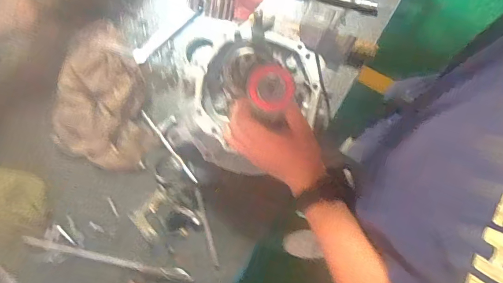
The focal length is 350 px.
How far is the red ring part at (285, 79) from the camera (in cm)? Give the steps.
Edge pixels: (271, 63), (271, 112)
True size ≈ 5.2 cm
Apparent size = 112 - 63 = 49 px
Depth = focal length · true size / apparent size = 350 · 5.2 / 49 = 37.1 cm
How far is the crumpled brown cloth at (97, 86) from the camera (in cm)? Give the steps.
Edge pixels: (99, 19), (128, 171)
True size ≈ 35.3 cm
Apparent size = √((128 - 99)² + (171 - 19)²) = 155 px
Depth = focal length · true size / apparent size = 350 · 35.3 / 155 = 79.7 cm
